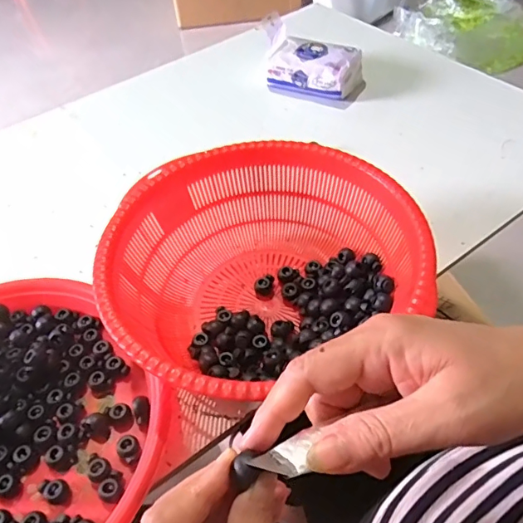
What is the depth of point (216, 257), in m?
0.337
